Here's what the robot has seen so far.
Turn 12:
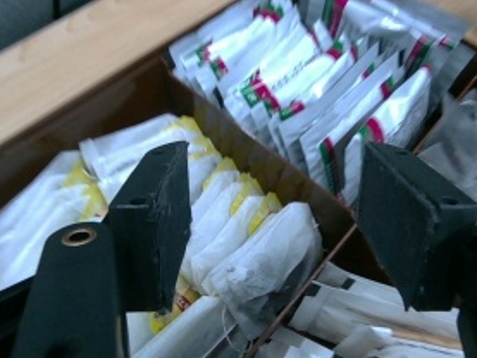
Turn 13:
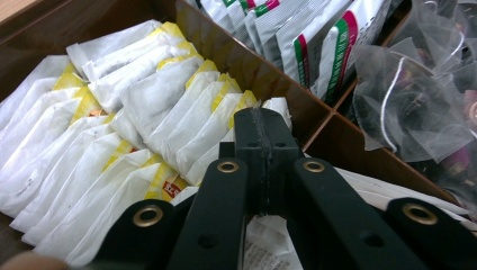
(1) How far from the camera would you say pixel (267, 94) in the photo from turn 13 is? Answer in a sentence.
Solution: The range from the camera to pixel (267, 94) in the photo from turn 13 is 12.9 cm.
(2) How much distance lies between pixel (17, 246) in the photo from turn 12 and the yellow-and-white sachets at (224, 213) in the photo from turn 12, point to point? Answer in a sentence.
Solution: From pixel (17, 246) in the photo from turn 12 to the yellow-and-white sachets at (224, 213) in the photo from turn 12 it is 8.8 cm.
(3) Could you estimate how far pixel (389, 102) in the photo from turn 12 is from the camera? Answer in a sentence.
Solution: The distance between the camera and pixel (389, 102) in the photo from turn 12 comes out to 16.6 cm.
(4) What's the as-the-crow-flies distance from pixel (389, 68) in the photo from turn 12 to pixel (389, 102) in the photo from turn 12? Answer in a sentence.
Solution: The distance from pixel (389, 68) in the photo from turn 12 to pixel (389, 102) in the photo from turn 12 is 3.4 cm.
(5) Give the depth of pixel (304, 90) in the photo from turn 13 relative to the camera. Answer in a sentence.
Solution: Measured from the camera, pixel (304, 90) in the photo from turn 13 is 11.1 cm away.
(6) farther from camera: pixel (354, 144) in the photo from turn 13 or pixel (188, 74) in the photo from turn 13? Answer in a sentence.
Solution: When pixel (354, 144) in the photo from turn 13 and pixel (188, 74) in the photo from turn 13 are compared by camera distance, the farther is pixel (188, 74) in the photo from turn 13.
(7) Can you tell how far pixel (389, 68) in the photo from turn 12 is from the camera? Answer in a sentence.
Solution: Along the camera's viewing axis, pixel (389, 68) in the photo from turn 12 is 18.9 cm out.
